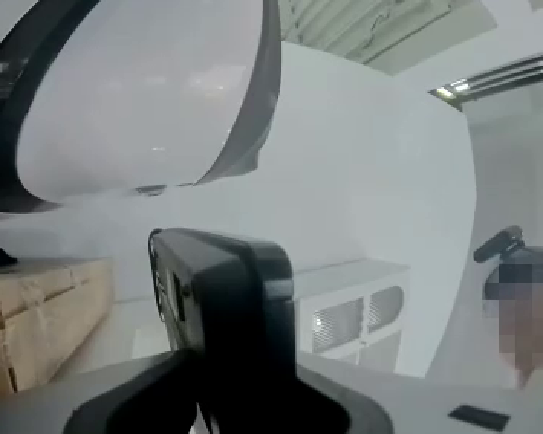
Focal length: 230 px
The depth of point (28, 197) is 9 inches.
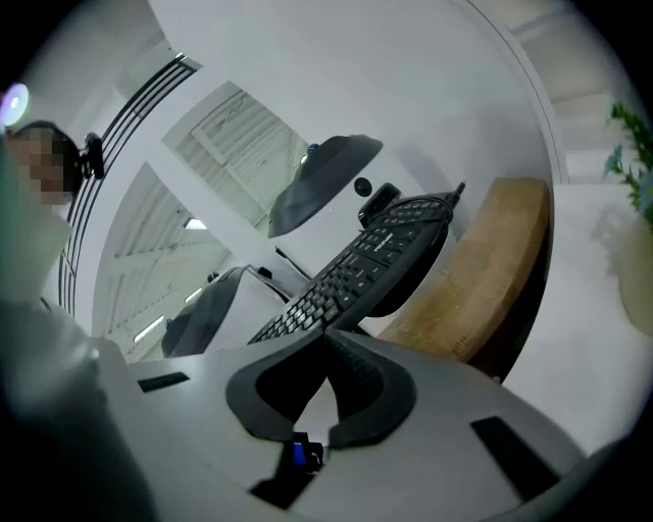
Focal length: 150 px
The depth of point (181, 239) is 95 inches.
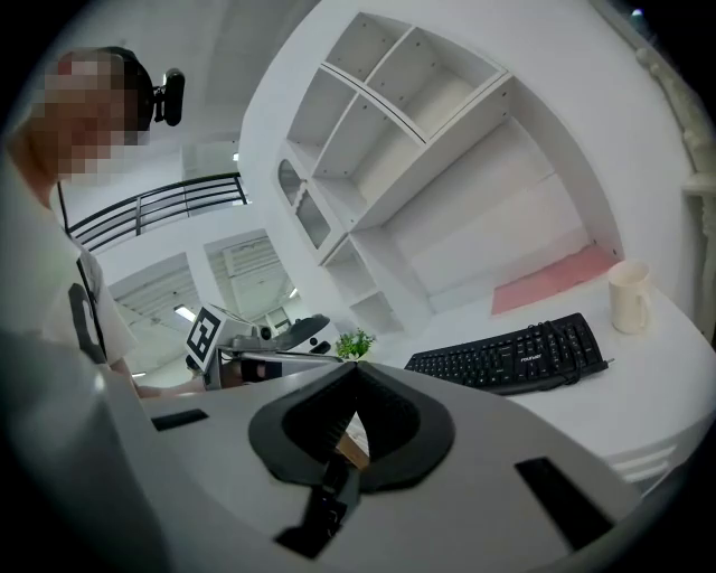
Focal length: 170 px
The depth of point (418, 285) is 30 inches.
